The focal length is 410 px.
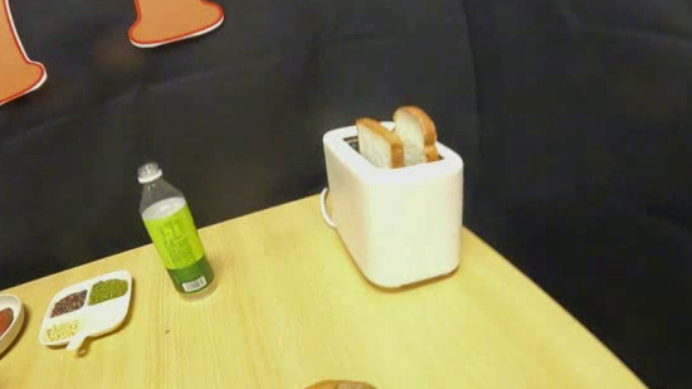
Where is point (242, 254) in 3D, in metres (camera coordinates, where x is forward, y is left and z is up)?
(0.596, 0.159, -0.105)

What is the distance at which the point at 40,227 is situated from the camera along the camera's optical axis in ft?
2.004

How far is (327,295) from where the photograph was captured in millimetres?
475

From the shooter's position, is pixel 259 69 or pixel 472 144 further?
pixel 472 144

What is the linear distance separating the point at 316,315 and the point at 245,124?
41.7cm

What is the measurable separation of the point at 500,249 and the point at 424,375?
64.9cm

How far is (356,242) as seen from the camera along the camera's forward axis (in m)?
0.499

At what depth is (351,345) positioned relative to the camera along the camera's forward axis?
1.274 feet

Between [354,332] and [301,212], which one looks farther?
[301,212]

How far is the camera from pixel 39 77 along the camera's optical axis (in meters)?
0.513

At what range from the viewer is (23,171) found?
0.561 metres

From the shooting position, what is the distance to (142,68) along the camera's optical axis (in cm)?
58.8

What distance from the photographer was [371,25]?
2.281 ft

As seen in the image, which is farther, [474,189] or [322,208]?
[474,189]

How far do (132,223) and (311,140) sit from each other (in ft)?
1.263

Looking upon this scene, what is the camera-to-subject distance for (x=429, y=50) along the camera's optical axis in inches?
29.52

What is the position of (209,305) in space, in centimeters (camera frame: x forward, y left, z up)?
(48.3, 17.6, -16.3)

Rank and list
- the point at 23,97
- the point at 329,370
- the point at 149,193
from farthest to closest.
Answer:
the point at 23,97 → the point at 149,193 → the point at 329,370

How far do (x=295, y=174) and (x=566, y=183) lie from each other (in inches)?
21.00

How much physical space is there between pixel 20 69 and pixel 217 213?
49.2 centimetres

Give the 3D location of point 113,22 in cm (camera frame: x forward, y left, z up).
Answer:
(53.4, 36.0, 34.9)

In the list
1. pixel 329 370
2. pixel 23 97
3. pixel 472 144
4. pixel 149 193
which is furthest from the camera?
pixel 472 144

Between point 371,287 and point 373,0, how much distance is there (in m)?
0.577
